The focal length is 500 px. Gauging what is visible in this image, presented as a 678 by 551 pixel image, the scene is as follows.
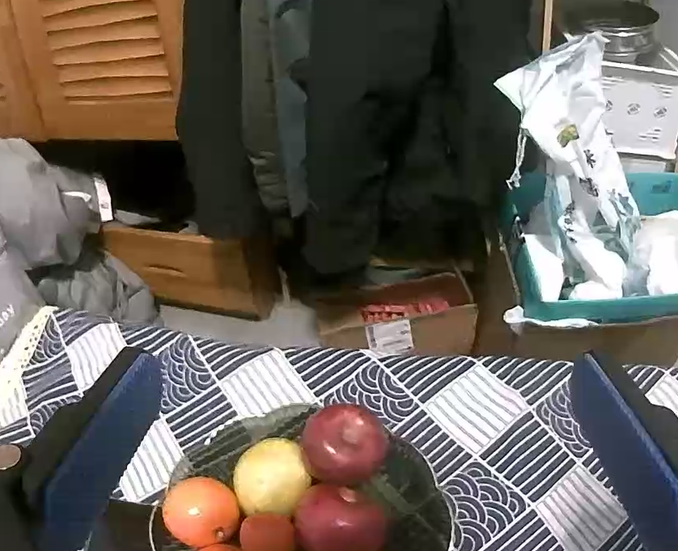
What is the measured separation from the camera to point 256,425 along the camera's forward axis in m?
0.444

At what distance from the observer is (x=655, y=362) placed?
654 mm

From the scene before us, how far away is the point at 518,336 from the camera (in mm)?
630

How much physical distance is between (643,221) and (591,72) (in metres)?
0.226

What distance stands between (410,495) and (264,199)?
17.76 inches

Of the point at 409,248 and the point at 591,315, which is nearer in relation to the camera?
the point at 591,315

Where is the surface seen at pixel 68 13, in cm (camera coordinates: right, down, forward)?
(-44.1, -39.7, 62.3)

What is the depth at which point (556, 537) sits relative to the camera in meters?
0.348

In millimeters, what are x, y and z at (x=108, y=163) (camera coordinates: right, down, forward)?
(-507, -229, 980)

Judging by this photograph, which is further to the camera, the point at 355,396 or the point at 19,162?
the point at 19,162

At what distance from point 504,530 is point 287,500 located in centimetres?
17.6

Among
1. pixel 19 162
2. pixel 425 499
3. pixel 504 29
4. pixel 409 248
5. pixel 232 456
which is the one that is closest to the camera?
pixel 425 499

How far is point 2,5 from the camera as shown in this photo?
0.616 metres

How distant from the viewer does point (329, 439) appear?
36.8 cm

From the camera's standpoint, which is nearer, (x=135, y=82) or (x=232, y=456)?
(x=232, y=456)

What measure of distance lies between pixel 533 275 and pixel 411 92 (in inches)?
10.83

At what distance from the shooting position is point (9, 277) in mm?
538

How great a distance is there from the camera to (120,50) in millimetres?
658

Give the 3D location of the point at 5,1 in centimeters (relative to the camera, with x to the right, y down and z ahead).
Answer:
(-58.9, -44.3, 61.4)

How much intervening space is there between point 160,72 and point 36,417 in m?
0.517

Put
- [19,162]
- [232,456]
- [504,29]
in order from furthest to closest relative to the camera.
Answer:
[19,162] → [504,29] → [232,456]

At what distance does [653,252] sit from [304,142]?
50.4 centimetres

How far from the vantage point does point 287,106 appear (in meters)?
0.576
